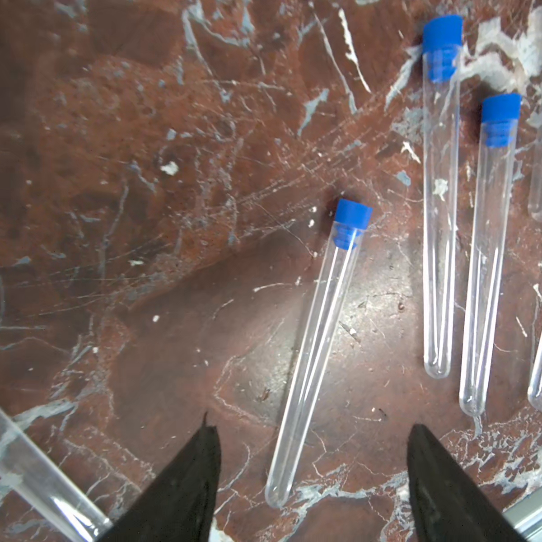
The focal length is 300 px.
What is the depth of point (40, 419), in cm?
14.4
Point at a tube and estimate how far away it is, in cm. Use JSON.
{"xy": [502, 108], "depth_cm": 13.6}
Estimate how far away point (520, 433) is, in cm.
20.2
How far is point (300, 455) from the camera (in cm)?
17.4
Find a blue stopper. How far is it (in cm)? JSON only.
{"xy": [354, 213], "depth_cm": 13.4}
